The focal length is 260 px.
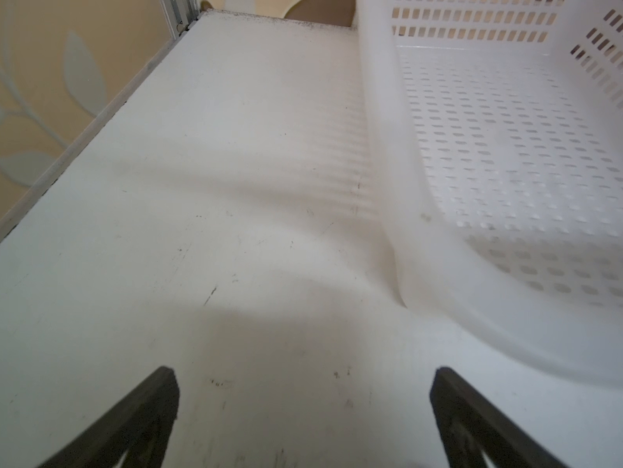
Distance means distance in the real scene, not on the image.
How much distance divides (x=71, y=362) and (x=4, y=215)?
189 millimetres

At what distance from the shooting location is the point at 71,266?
0.158 meters

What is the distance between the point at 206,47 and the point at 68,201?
0.213 meters

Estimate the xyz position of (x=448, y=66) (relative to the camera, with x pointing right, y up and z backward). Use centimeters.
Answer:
(14.3, 16.5, -27.6)

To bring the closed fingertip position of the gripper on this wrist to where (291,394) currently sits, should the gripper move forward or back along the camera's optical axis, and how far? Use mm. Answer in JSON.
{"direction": "forward", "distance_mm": 37}

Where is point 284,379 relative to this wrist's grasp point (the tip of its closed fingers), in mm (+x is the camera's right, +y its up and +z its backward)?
(-11, -19, -40)

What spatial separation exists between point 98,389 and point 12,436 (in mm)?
36

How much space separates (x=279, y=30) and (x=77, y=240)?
29.9 cm

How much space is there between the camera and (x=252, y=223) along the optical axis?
0.581 ft

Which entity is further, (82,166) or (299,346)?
(82,166)

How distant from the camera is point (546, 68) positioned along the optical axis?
0.921 ft

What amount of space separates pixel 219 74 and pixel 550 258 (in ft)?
1.022

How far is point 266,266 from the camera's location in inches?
6.41

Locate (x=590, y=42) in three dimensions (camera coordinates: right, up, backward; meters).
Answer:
(0.264, 0.170, -0.252)

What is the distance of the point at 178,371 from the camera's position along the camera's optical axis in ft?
0.437

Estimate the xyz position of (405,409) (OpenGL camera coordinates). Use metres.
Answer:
(0.046, -0.081, -0.130)

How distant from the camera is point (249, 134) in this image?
22.0 cm

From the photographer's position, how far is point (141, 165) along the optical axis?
0.201m

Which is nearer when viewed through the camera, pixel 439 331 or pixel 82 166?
pixel 439 331

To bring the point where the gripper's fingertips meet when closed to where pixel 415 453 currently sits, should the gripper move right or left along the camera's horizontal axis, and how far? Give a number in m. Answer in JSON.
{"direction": "right", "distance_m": 0.051}

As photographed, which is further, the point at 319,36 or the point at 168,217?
the point at 319,36

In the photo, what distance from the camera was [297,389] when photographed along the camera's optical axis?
13.2cm

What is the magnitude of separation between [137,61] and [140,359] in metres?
0.362

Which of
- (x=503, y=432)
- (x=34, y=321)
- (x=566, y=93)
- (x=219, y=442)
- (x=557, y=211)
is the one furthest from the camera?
(x=566, y=93)

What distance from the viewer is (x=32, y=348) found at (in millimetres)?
135

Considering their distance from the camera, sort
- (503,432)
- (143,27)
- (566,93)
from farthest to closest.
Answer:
(143,27) > (566,93) > (503,432)

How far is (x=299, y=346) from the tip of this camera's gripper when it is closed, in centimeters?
4.8
